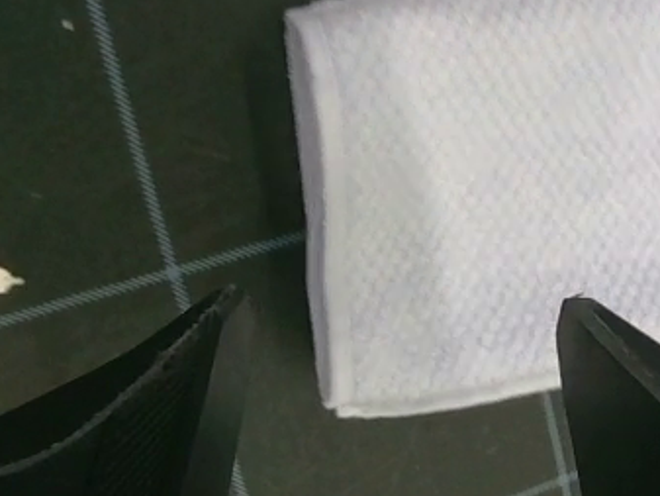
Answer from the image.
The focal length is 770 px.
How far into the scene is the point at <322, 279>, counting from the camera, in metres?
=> 0.210
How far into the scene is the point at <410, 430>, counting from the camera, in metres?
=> 0.251
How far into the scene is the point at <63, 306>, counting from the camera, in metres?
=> 0.229
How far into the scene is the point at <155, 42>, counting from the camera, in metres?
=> 0.221
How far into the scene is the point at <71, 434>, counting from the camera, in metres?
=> 0.087
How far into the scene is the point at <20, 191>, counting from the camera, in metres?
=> 0.223
